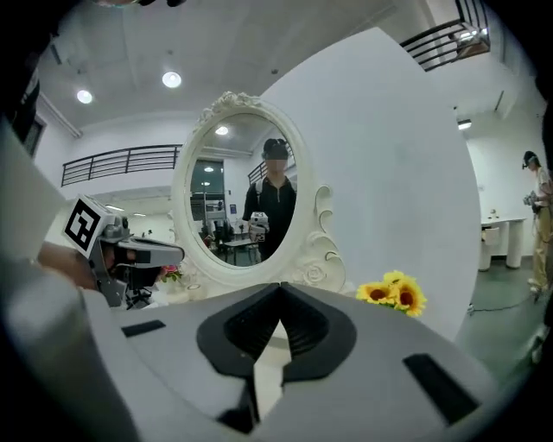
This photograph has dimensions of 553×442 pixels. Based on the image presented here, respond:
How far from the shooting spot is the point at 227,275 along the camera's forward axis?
389 mm

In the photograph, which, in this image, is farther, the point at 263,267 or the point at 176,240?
the point at 176,240

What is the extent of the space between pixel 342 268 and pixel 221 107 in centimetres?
67.7

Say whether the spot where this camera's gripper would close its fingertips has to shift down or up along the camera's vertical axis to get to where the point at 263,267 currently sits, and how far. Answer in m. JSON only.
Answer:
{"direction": "down", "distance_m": 0.087}

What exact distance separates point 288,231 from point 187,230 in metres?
0.387

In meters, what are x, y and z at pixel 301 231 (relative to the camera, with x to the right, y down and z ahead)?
(0.061, 0.034, 0.336)

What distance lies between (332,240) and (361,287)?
0.145 m

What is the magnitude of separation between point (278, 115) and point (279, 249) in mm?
409

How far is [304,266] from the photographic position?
1.098ft

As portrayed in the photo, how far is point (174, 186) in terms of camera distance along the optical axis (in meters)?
0.443

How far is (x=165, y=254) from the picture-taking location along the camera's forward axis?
0.519ft

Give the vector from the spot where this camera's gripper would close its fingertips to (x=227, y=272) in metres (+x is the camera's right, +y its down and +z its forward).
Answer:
(-0.161, 0.123, 0.290)

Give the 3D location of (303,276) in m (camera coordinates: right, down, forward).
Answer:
(0.068, 0.158, 0.336)

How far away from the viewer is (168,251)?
0.163 m

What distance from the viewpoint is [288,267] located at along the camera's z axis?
0.348 m

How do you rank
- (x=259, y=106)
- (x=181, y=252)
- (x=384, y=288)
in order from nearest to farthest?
(x=181, y=252), (x=384, y=288), (x=259, y=106)

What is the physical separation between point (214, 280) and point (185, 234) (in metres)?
0.203

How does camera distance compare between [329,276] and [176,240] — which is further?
[176,240]

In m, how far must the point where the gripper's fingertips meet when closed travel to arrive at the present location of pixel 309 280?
0.257

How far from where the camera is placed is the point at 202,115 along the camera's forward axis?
395mm

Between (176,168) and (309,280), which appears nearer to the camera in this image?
(309,280)

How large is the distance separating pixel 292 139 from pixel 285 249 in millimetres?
312

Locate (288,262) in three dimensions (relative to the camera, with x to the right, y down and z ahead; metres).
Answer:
(0.026, 0.120, 0.345)

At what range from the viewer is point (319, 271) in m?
0.317

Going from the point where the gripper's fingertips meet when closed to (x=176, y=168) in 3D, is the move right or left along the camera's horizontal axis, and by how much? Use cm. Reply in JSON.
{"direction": "left", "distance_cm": 41.4}

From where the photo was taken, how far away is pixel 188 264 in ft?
1.419

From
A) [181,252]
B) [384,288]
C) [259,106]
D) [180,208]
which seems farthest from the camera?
[180,208]
